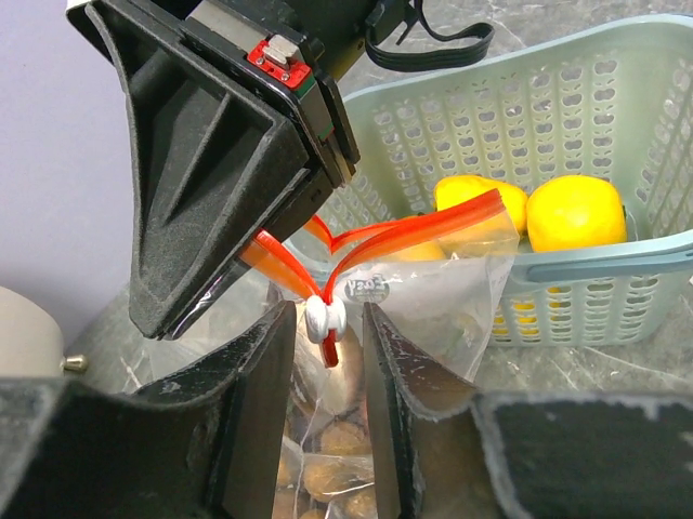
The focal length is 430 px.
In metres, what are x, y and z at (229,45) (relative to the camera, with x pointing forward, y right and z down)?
(0.124, -0.034, -0.064)

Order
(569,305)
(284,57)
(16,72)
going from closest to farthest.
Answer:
1. (284,57)
2. (569,305)
3. (16,72)

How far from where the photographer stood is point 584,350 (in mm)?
343

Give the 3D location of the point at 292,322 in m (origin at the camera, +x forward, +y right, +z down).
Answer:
(0.133, -0.016, 0.019)

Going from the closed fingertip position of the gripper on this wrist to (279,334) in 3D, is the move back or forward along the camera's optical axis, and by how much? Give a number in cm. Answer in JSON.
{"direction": "back", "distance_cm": 3.6}

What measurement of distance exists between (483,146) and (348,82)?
0.41 m

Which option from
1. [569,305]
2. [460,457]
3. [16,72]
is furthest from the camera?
[16,72]

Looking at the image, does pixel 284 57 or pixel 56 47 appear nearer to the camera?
pixel 284 57

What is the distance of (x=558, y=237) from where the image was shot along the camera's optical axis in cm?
33.2

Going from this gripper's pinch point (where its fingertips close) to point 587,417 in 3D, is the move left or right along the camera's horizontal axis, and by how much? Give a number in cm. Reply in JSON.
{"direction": "right", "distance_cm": 1.7}

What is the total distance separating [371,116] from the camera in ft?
1.27

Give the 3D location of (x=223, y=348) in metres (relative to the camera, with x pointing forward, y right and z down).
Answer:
(0.102, -0.029, 0.021)

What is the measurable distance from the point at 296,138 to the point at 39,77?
0.54 metres

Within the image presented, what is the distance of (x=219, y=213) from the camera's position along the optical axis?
0.14 metres

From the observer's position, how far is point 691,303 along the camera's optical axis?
1.081 feet

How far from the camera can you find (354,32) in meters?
0.15

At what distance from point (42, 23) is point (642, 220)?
2.171 ft

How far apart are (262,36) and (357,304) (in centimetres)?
9.5

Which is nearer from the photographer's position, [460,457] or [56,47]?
[460,457]

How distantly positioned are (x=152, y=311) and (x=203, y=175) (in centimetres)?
4.7

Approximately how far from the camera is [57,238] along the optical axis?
0.58m

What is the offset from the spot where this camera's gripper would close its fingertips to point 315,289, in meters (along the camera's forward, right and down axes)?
(0.005, -0.012, -0.009)

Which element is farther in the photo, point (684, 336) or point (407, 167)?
point (407, 167)

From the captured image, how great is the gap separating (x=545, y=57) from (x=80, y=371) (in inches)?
25.95

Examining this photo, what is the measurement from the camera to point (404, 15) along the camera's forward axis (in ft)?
0.55

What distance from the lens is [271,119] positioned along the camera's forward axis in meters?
0.12

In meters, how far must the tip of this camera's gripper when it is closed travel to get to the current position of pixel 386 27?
0.11
